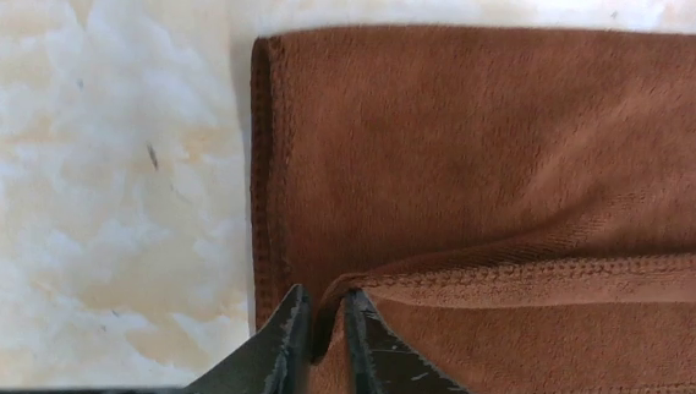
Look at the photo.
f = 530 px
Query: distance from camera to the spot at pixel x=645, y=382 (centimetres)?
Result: About 21.7 cm.
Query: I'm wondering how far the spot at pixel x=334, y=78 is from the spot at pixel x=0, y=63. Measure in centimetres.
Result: Estimated: 11.1 cm.
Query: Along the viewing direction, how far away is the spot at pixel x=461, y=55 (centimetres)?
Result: It's roughly 20.2 cm from the lens.
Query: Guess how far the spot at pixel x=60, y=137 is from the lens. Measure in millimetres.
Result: Roughly 175 mm from the viewpoint.
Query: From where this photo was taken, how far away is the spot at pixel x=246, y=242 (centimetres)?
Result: Its depth is about 18.8 cm.
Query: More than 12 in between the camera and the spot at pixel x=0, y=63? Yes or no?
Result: no
